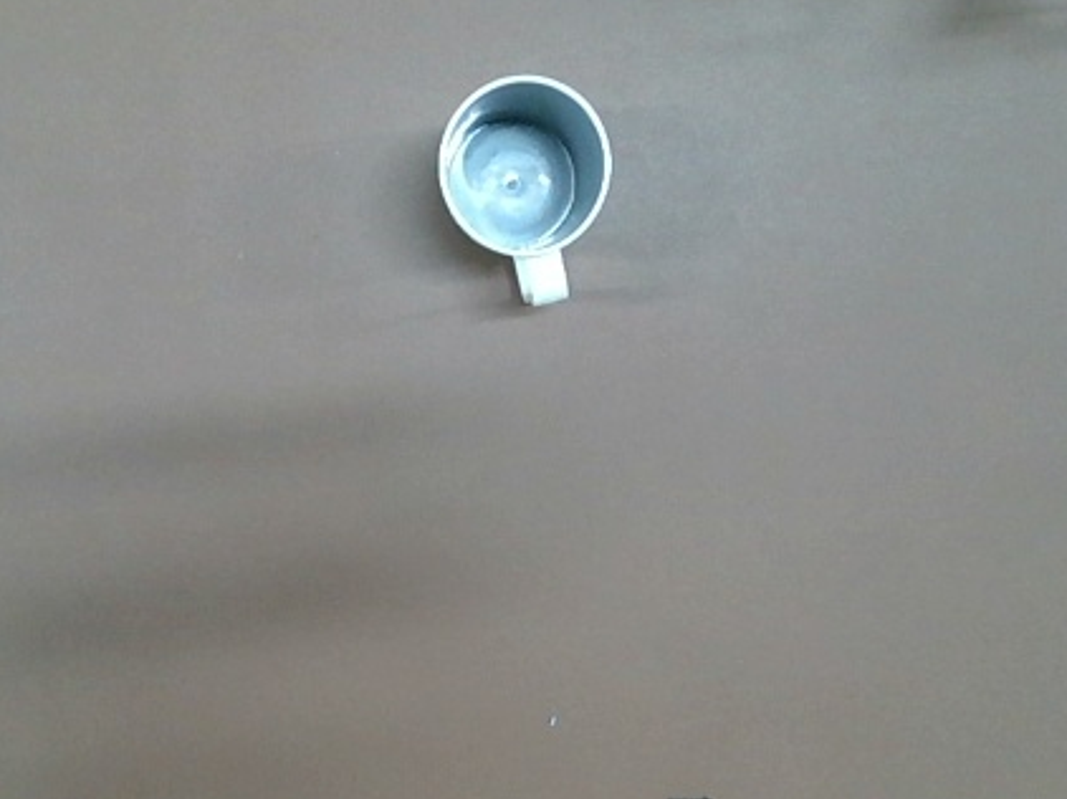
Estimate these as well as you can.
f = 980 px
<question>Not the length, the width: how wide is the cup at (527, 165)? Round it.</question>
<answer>0.09 meters.</answer>
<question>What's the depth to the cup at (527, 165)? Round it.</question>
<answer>0.54 meters.</answer>
